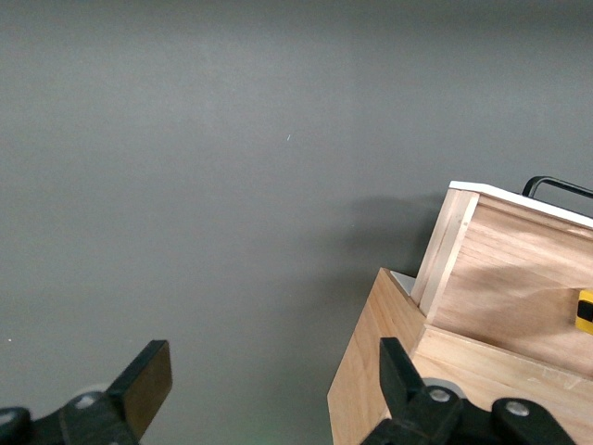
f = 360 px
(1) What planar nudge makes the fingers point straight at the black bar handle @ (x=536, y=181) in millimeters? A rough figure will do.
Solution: Lining the jaws up with the black bar handle @ (x=536, y=181) requires a translation of 283 mm right and 92 mm up.
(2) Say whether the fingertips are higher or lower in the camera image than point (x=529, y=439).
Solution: In the camera image, the fingertips appear higher than point (x=529, y=439).
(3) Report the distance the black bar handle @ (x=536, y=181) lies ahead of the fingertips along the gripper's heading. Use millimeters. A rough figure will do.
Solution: Measured along the approach axis, the fingertips are short of the black bar handle @ (x=536, y=181) by 256 mm.
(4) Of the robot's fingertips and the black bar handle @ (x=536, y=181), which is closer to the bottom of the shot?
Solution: The robot's fingertips are closer to the bottom edge than the black bar handle @ (x=536, y=181).
